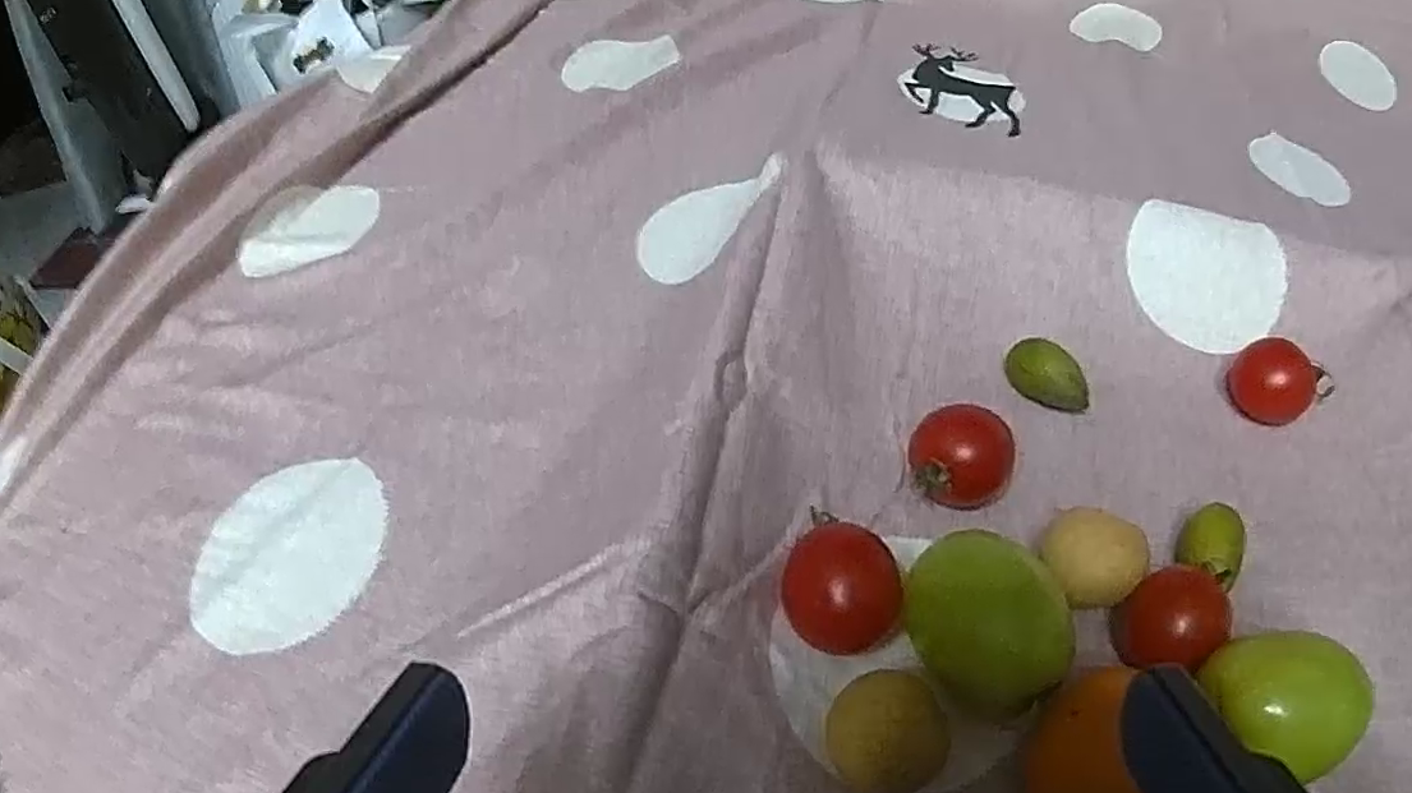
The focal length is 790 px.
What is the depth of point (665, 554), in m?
0.166
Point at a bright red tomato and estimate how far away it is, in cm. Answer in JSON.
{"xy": [838, 585], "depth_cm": 16.8}
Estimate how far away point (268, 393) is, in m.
0.230
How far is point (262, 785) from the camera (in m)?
0.146
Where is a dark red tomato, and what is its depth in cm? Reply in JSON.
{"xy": [960, 452], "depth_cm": 20.0}
